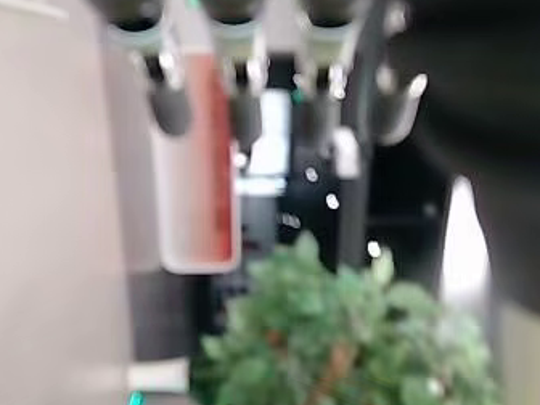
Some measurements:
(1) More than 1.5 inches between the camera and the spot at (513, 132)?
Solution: yes
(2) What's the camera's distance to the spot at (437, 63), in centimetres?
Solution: around 6.9 centimetres
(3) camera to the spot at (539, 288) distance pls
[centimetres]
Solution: around 7.5 centimetres
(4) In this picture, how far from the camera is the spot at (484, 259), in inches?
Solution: around 3.3 inches
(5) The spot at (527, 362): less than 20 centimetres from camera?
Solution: yes
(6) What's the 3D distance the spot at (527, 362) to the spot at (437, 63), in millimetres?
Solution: around 54 millimetres
